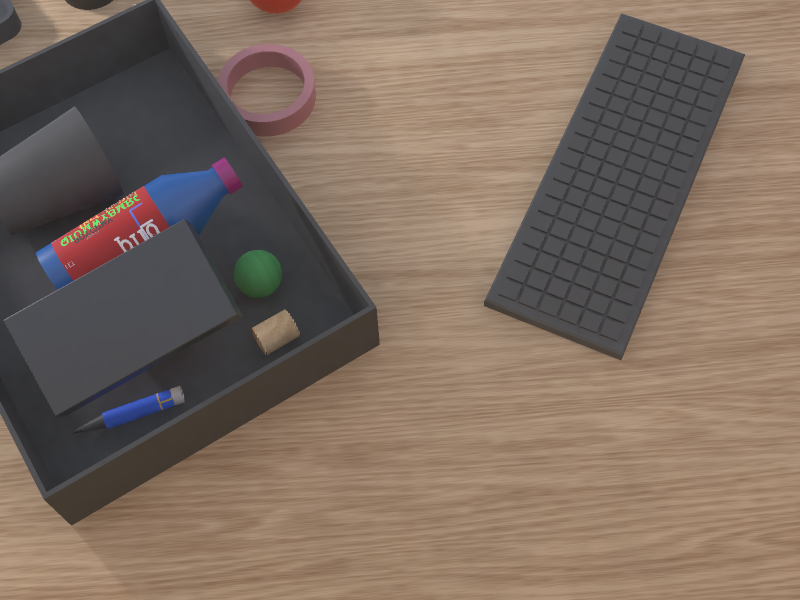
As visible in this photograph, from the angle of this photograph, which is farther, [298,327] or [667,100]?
[667,100]

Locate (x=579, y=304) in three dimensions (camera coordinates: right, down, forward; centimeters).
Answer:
(15.8, 0.4, 98.5)

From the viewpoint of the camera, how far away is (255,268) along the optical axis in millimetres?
976

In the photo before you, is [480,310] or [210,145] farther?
[210,145]

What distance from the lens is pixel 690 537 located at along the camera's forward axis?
0.908m

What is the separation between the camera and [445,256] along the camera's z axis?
1.029 metres

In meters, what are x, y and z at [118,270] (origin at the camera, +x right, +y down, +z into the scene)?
(-0.225, -0.024, 0.893)

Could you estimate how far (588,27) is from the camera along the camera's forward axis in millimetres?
1145

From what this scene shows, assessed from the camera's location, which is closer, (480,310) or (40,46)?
(480,310)

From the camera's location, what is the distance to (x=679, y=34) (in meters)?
1.121

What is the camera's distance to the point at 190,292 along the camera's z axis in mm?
892

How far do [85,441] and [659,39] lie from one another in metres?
0.671

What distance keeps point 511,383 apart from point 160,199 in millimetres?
337

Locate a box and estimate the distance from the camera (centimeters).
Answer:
(122, 318), 89.1 centimeters

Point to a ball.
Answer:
(257, 273)

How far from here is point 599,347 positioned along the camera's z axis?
0.973 meters

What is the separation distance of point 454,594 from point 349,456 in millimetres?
144

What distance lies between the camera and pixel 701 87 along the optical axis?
109.1 centimetres

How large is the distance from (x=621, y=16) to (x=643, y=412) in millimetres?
422
